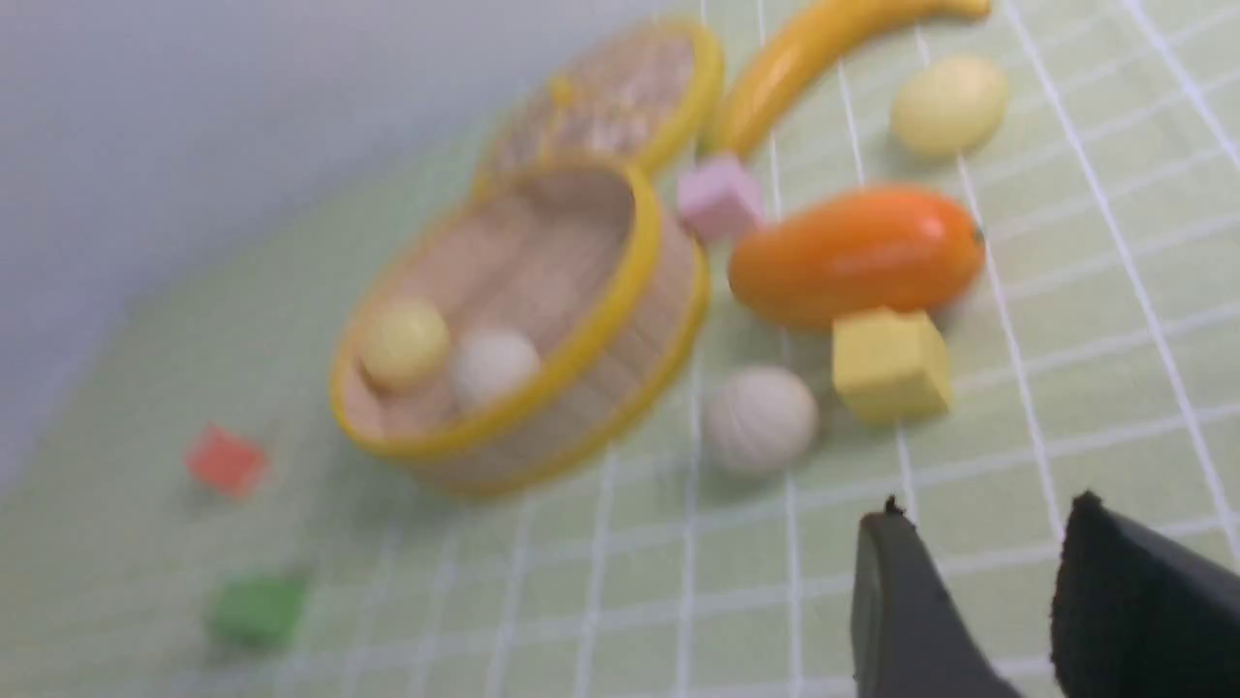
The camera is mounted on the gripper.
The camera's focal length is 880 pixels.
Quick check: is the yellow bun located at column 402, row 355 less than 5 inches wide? Yes.
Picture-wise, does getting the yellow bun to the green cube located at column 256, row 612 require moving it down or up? Down.
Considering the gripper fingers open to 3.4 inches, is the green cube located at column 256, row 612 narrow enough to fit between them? Yes.
